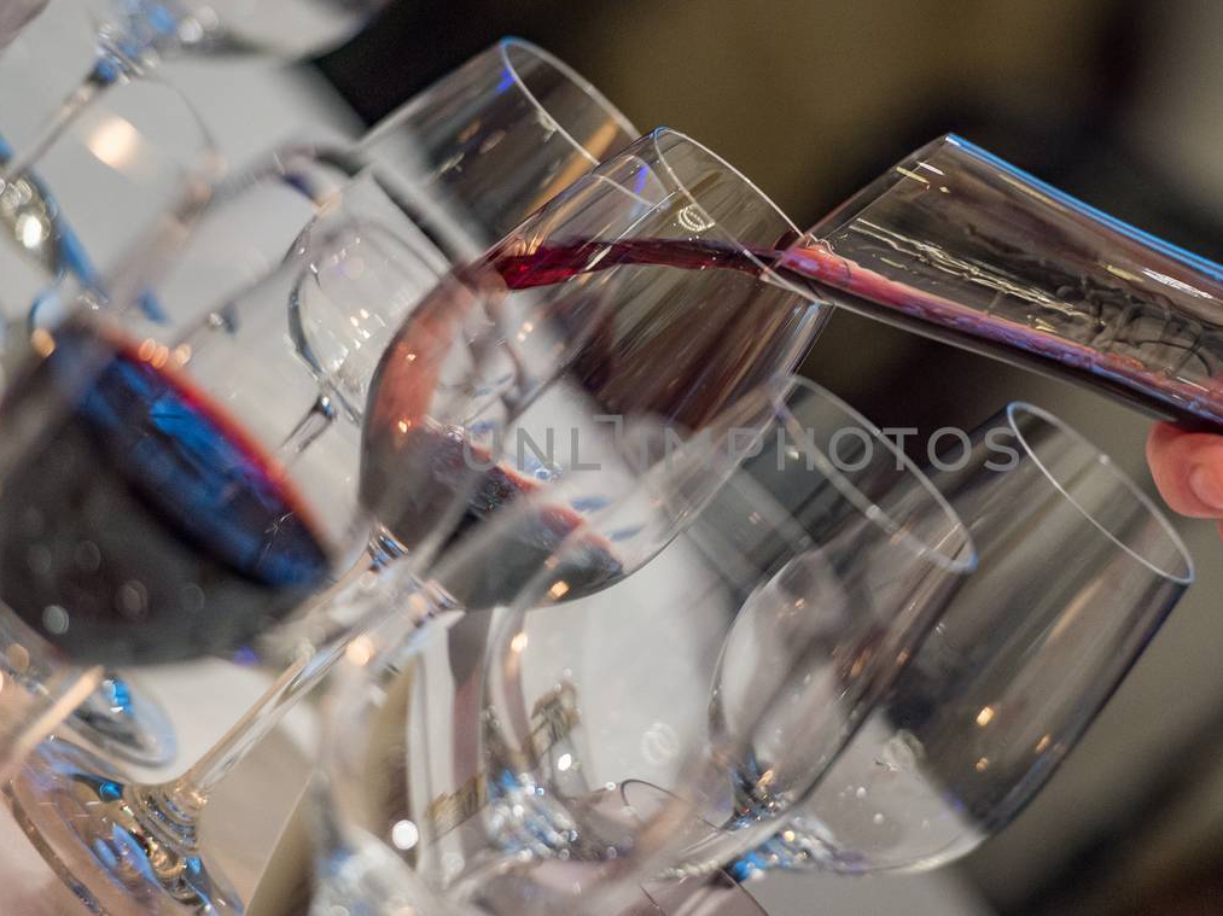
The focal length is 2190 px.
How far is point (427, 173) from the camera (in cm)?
57.1
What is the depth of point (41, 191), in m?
0.691
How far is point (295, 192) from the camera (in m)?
0.571
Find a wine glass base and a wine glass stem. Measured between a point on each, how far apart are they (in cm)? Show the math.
Wine glass base: pixel (108, 702), depth: about 55.1 cm
Wine glass stem: pixel (273, 710), depth: about 53.6 cm
Gap across the image: about 4.5 cm
Depth gap = 55.1 - 53.6 = 1.5 cm
Total distance = sqrt(gap across the image^2 + depth gap^2) = sqrt(4.5^2 + 1.5^2) = 4.7 cm
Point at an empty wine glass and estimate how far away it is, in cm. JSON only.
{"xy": [418, 196], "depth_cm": 56.2}
